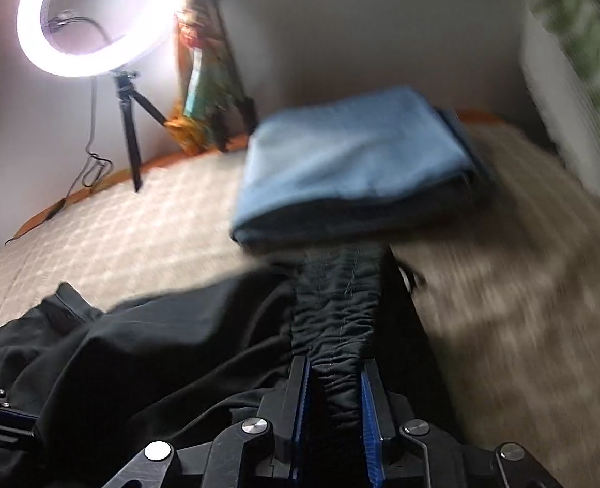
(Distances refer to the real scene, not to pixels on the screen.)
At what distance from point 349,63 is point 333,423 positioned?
511 millimetres

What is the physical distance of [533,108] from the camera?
405 millimetres

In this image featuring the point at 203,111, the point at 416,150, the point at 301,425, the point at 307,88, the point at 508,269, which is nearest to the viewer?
the point at 301,425

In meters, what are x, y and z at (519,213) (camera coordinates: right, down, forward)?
(0.208, -0.034, 0.255)

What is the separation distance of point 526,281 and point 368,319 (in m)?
0.16

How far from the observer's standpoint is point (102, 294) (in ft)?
0.93

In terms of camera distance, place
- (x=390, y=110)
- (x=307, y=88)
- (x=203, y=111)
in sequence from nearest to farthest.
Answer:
(x=390, y=110) → (x=203, y=111) → (x=307, y=88)

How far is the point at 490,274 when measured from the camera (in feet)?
0.68

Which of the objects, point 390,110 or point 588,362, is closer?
point 588,362

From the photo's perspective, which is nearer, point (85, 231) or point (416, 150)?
point (416, 150)

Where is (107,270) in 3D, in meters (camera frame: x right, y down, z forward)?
(-0.213, 0.023, 0.307)

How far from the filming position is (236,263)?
277mm

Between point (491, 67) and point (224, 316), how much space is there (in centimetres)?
57.1

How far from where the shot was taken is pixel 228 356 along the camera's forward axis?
0.471 feet

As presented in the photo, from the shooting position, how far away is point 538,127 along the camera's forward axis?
15.74 inches

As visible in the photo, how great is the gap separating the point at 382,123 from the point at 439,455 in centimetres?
33.9

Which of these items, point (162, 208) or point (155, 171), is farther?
point (155, 171)

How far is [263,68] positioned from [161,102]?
6.96 inches

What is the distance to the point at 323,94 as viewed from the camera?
494 millimetres

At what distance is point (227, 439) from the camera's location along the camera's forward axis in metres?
0.07

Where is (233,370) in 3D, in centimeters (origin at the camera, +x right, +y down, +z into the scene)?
(-3.1, 5.7, 13.5)

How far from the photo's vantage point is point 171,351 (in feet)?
0.48
